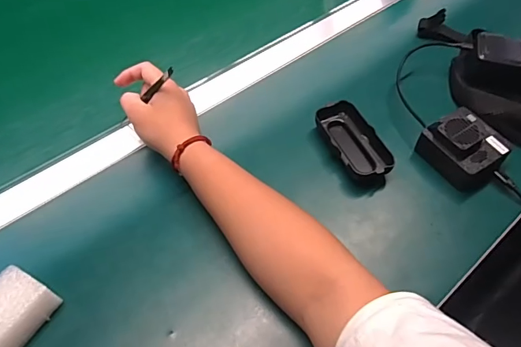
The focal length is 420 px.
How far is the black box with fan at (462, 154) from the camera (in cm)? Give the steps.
Edge pixels: (428, 126), (489, 180)
True span ≈ 9.3 cm
Span in the image = √((489 - 428)² + (180 - 126)²) = 81 px
Depth = focal length · true span / span in the image = 420 · 9.3 / 81 = 48.2 cm
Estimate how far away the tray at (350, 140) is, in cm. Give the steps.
Edge pixels: (326, 105), (384, 185)
True span ≈ 11.5 cm
Span in the image = √((384 - 326)² + (185 - 105)²) = 99 px
Depth = focal length · true span / span in the image = 420 · 11.5 / 99 = 48.8 cm
